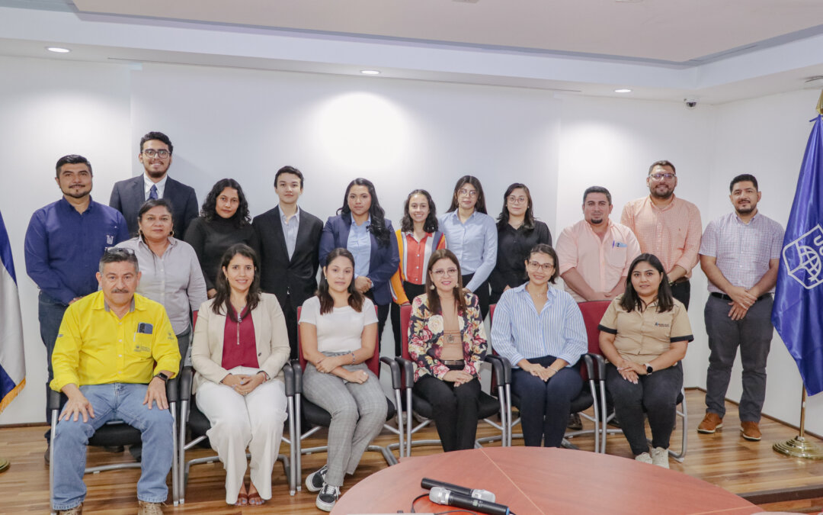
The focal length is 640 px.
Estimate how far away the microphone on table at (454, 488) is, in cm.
216.0
